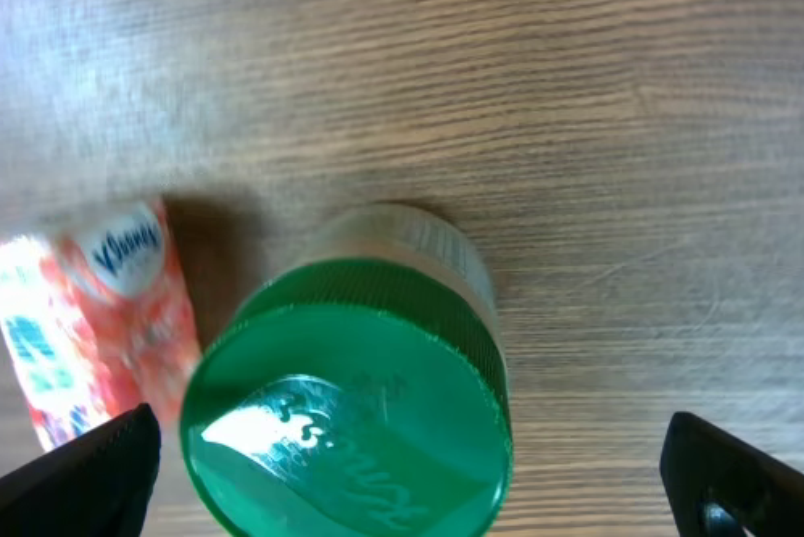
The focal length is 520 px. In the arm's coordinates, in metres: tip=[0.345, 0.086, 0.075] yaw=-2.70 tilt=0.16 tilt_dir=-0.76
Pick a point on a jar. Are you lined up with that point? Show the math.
Jar: at (348, 392)
Spot straight below the gripper: (409, 434)
Gap right in the picture ≈ -0.010 m
Gap up in the picture ≈ 0.008 m
Picture right, in the arm's axes = (cos(yaw), sin(yaw)) = (cos(-2.70), sin(-2.70)) = (-0.904, -0.427)
Picture up, in the arm's axes = (-sin(yaw), cos(yaw)) = (0.427, -0.904)
Move = gap right · picture right + gap up · picture up = -0.010 · (-0.904, -0.427) + 0.008 · (0.427, -0.904) = (0.012, -0.003) m
Target = tip + move = (0.345, 0.086) + (0.012, -0.003) = (0.357, 0.083) m
Length of the move = √(0.012² + (-0.003)²) = 0.012 m
Lined up (within 0.02 m)? 0.012 < 0.02, so yes
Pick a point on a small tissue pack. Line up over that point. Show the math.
Small tissue pack: at (84, 336)
Spot straight below the gripper: (409, 434)
Gap right in the picture ≈ -0.088 m
Gap up in the picture ≈ -0.001 m
Picture right, in the arm's axes = (cos(yaw), sin(yaw)) = (cos(-2.70), sin(-2.70)) = (-0.904, -0.427)
Picture up, in the arm's axes = (-sin(yaw), cos(yaw)) = (0.427, -0.904)
Move = gap right · picture right + gap up · picture up = -0.088 · (-0.904, -0.427) + (-0.001) · (0.427, -0.904) = (0.079, 0.038) m
Target = tip + move = (0.345, 0.086) + (0.079, 0.038) = (0.424, 0.124) m
Length of the move = √(0.079² + 0.038²) = 0.088 m
Lined up already (within 0.02 m)? 0.088 ≥ 0.02, so no
